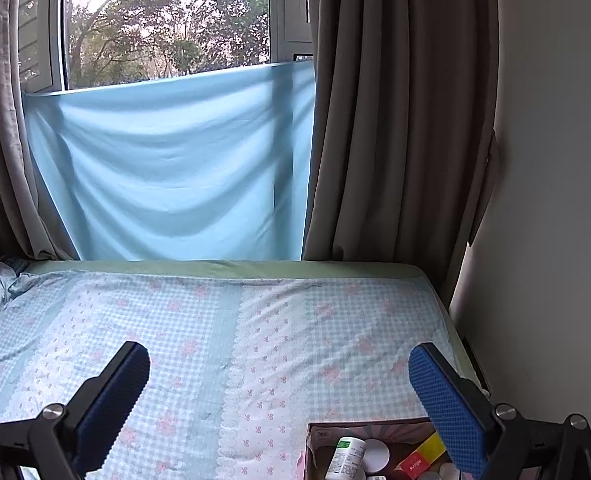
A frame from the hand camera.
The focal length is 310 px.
So how far away from us is the round white lid near column 376, row 455 in this picture? Reply in plain English.
Roughly 43.6 cm.
Give me the depth of the bed near column 201, row 346. Reply in plain English.
It's about 70.2 cm away.
Compare the depth of the spot at column 148, row 344 and the blue cloth near column 172, row 166. Which is farther? Reply in plain English.
That would be the blue cloth near column 172, row 166.
For this image, determine the depth of the green label near column 344, row 458. Reply in plain English.
Depth: 38.7 cm.
I wonder if the spot at column 290, row 414 is further away from the camera than the spot at column 200, row 34. Answer yes or no.
no
At what distance from the camera does the spot at column 226, row 33 appear? Reply in plain English.
Roughly 85.9 cm.
